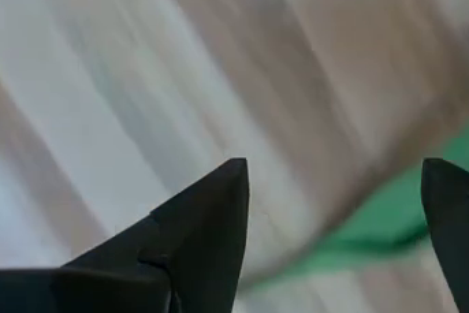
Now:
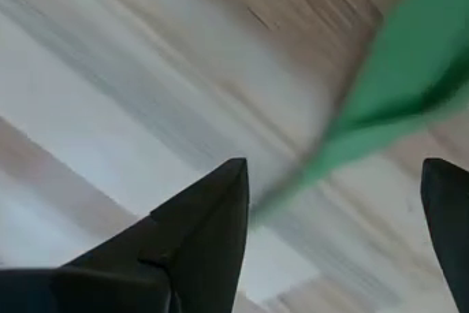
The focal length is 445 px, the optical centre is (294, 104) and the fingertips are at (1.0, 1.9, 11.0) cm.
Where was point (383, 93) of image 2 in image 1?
[366, 228]
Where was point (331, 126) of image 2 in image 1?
[319, 240]
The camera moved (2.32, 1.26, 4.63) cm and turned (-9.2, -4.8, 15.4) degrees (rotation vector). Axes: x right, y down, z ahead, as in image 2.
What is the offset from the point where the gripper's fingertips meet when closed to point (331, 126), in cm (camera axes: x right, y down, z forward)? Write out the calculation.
Same point in image 1: (319, 240)
Lens distortion: small
With the camera's turn undone = (319, 240) rotated by (9.2, 4.8, -15.4) degrees = (380, 151)
Disparity in x = 380 - 331 = 49 px
Pixels from centre = 380 - 294 = 86 px
Depth = (focal length * move right - pixels from centre * move ahead) / disparity = (445 * 2.32 - 86 * 4.63) / 49 = (1032.4 - 398.18) / 49 = 634.22 / 49 = 12.9 cm
Right of the camera = (x - centre x) * depth / focal length = (331 - 294) * 12.9 / 445 = 1.1 cm
Down from the camera = (y - centre y) * depth / focal length = (126 - 104) * 12.9 / 445 = 0.6 cm
From the fingertips = (right, down, depth) - fingertips = (1.1, 0.6, 12.9) - (1.0, 1.9, 11.0) = (0.1, -1.3, 1.9) cm
Between the fingers? no
